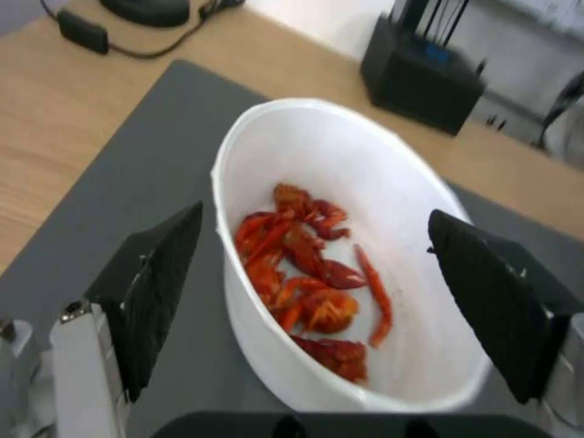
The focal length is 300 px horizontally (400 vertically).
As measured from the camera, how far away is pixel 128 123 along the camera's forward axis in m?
0.350

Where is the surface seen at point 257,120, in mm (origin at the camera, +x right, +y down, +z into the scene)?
(-31, -70, 276)

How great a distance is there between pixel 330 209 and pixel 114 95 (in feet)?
0.962

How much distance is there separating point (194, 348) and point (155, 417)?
0.046 meters

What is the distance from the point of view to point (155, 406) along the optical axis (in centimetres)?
20.6

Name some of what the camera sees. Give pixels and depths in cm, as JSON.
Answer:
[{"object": "bowl", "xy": [365, 171], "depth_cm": 33.2}]

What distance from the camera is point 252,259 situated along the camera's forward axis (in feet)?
0.883

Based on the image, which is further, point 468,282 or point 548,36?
point 548,36

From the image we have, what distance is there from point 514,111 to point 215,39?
3367 millimetres

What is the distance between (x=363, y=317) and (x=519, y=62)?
340.5cm

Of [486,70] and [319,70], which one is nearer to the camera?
[319,70]

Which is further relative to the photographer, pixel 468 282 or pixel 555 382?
pixel 468 282

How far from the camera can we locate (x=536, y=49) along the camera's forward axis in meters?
2.643

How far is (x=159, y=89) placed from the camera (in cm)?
40.5

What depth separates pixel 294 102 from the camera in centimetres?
30.4

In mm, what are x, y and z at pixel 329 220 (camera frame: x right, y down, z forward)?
(44, 0, 336)

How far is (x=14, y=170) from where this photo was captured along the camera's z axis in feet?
0.871

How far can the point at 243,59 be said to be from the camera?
0.533m
